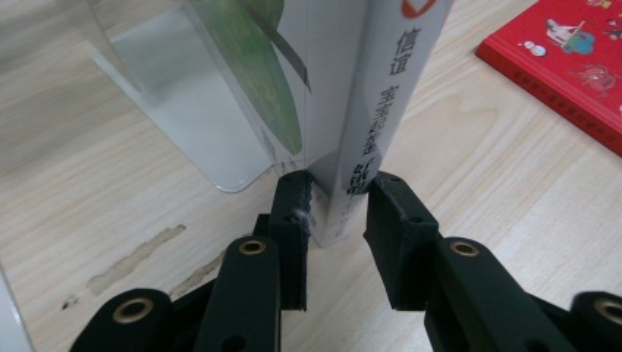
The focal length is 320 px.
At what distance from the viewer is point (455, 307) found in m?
0.06

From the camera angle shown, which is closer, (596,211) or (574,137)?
(596,211)

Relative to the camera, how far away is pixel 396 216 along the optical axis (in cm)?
7.7

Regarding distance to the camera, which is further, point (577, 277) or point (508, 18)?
point (508, 18)

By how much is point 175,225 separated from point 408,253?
112 mm

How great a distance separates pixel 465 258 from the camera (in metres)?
0.07

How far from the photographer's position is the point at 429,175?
0.535 ft

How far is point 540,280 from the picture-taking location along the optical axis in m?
0.14

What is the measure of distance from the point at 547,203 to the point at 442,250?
0.13 metres

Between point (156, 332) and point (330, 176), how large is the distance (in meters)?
0.05

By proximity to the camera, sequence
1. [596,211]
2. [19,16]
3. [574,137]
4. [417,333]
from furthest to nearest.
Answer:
[19,16], [574,137], [596,211], [417,333]

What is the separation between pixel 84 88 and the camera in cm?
18.1

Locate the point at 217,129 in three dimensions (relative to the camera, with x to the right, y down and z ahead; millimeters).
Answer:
(-49, -25, 171)

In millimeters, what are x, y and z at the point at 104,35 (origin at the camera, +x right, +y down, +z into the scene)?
(-130, -89, 201)

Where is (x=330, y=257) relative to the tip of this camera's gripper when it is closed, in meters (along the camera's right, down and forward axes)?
(-0.001, 0.030, 0.030)

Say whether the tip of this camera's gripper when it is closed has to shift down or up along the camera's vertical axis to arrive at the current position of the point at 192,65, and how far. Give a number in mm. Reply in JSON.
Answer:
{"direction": "up", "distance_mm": 73}

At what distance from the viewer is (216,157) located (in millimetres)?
163

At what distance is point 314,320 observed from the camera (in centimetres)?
13.0

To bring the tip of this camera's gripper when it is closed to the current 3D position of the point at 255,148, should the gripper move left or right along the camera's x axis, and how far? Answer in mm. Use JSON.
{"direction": "left", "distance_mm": 39}

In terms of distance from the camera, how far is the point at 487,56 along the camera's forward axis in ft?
0.65

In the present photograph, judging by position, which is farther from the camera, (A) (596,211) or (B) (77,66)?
(B) (77,66)

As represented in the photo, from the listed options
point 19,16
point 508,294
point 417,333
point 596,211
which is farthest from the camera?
point 19,16

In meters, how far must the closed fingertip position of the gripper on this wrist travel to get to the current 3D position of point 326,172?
0.03

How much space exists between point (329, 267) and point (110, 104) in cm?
14.9

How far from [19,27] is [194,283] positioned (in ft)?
0.68

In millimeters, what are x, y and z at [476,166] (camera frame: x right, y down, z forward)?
(88, -5, 166)

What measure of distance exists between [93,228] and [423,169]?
0.16 metres
